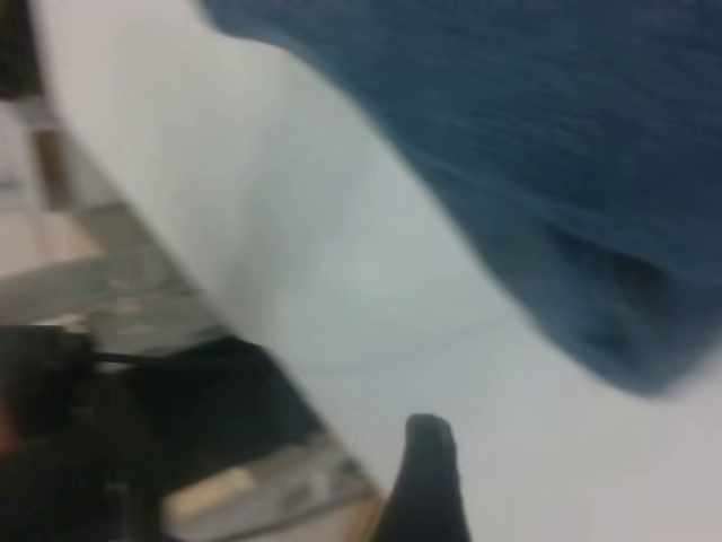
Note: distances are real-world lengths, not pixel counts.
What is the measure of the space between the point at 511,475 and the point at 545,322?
81mm

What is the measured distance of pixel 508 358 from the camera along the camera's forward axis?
0.270 meters

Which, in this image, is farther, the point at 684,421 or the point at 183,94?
the point at 183,94

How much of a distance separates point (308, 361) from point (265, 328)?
54 millimetres

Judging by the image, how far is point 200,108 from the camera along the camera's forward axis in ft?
1.453

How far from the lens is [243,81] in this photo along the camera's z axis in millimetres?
381

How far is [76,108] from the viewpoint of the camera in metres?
0.693

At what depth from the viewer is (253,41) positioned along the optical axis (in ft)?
1.170

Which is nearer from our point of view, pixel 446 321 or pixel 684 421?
pixel 684 421

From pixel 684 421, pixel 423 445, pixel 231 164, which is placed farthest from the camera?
pixel 231 164

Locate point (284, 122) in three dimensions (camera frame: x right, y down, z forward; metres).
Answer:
(-0.037, -0.080, 0.357)

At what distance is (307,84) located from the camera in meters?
0.327

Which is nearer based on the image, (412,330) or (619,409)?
(619,409)

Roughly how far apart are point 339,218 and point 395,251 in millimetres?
45

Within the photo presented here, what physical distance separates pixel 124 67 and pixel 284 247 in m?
0.240

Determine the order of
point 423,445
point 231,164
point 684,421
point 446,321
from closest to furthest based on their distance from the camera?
point 423,445 → point 684,421 → point 446,321 → point 231,164

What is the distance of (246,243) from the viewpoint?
1.465 feet

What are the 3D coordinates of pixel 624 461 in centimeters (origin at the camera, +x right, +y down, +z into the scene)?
(9.2, 6.3, 23.6)

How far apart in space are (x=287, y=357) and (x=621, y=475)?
251 millimetres

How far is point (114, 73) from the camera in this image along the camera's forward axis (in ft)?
1.847

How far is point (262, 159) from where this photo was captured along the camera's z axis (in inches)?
15.40

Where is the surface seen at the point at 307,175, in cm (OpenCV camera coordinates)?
(-2.5, -5.2, 35.5)

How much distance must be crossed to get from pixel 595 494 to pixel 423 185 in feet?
0.436
